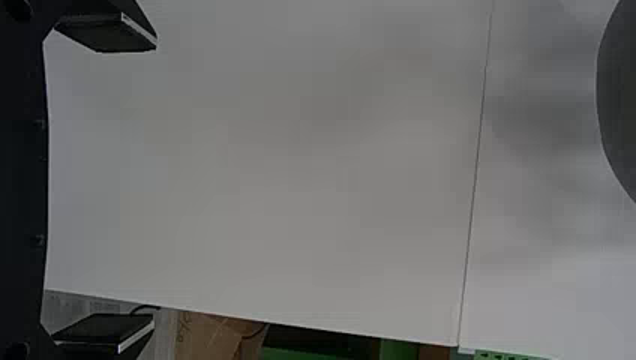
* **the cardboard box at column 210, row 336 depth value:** 72.4cm.
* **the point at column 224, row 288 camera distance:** 39.2cm.
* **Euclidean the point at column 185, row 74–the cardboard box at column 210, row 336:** 58.5cm.
